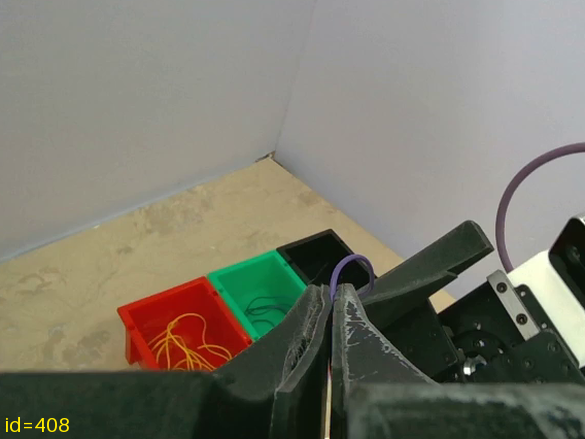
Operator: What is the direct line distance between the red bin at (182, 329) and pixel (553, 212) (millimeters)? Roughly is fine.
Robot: It's about 603 millimetres.
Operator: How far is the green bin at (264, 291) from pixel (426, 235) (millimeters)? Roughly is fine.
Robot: ~348 millimetres
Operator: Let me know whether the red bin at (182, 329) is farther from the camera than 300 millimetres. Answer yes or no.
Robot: yes
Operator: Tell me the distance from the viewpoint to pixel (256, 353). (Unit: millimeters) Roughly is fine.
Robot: Its depth is about 88 millimetres.
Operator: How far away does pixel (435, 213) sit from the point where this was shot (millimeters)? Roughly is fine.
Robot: Somewhere near 833 millimetres.
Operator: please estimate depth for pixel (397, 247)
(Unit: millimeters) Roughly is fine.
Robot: Approximately 925 millimetres.
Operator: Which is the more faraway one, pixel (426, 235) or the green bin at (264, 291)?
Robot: It's pixel (426, 235).
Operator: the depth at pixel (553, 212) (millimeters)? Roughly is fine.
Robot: Maybe 678 millimetres.
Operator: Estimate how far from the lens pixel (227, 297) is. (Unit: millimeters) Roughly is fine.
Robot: Around 626 millimetres.
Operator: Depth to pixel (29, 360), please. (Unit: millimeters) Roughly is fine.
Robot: I'd say 589 millimetres.
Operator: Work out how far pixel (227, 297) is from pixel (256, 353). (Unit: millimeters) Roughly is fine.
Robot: They're about 550 millimetres apart.
